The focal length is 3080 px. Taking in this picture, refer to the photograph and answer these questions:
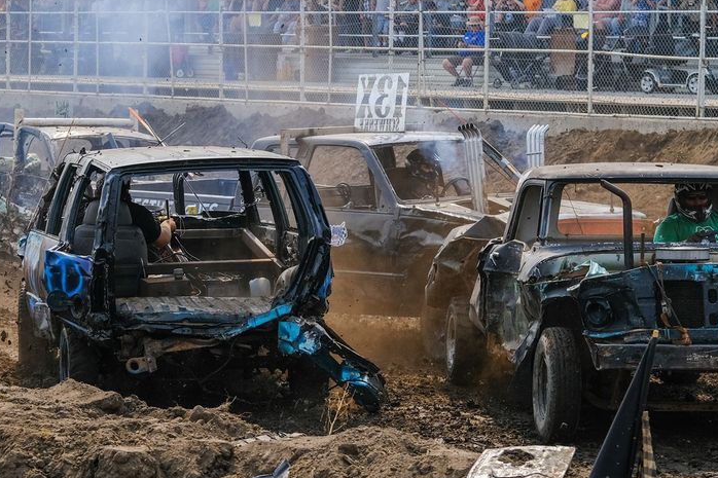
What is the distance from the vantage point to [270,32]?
4922 centimetres

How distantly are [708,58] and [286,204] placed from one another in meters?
13.0

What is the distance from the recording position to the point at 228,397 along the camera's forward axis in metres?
18.8

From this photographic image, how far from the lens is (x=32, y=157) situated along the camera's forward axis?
29.7 metres

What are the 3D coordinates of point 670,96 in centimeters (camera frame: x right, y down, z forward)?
(393, -181, 3896)

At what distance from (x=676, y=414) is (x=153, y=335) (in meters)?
3.10

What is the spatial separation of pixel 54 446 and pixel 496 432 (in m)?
3.63

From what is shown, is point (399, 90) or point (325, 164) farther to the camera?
point (399, 90)

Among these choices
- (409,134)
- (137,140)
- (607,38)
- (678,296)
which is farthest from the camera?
(607,38)

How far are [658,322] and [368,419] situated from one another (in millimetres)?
2300

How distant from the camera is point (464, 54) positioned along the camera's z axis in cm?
4343

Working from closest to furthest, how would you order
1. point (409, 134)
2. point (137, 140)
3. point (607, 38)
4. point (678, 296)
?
1. point (678, 296)
2. point (409, 134)
3. point (137, 140)
4. point (607, 38)

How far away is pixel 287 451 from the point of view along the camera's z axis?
13.9 meters

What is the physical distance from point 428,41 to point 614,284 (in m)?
28.5

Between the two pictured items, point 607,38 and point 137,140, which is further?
point 607,38

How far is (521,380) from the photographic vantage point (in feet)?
57.6

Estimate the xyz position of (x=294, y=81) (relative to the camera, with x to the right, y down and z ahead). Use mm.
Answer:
(-1011, -2475, 48485)

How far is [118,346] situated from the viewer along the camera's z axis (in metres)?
18.0

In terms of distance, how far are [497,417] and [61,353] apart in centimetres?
273

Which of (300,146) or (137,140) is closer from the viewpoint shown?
(300,146)

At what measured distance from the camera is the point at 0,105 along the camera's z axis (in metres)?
57.8

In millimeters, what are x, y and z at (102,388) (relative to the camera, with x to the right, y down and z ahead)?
(-1563, 908, 18797)

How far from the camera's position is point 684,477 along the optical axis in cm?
1479
